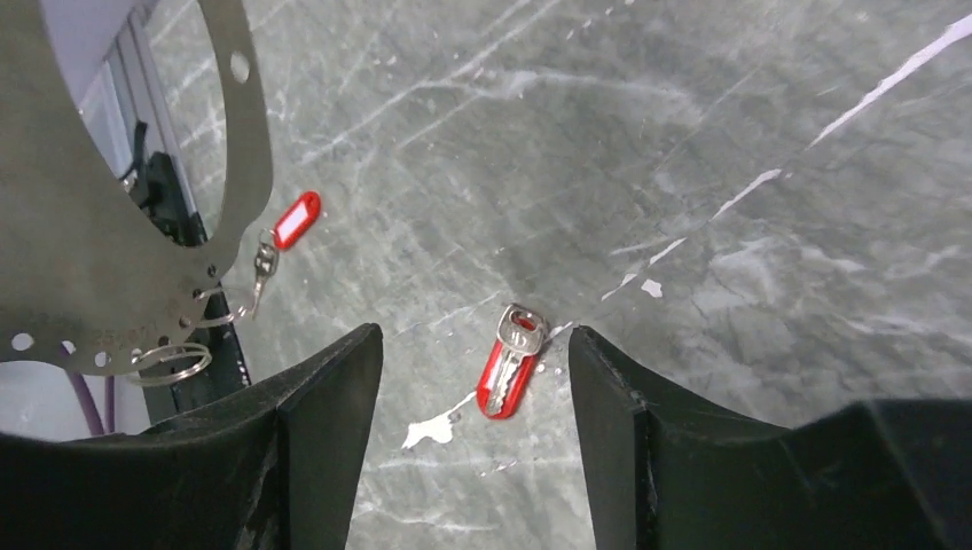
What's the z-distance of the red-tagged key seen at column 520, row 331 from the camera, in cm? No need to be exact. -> Roughly 23 cm.
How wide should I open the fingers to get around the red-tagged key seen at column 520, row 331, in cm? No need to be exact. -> Roughly 2 cm.
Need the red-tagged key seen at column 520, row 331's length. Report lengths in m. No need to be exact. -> Roughly 0.05 m.
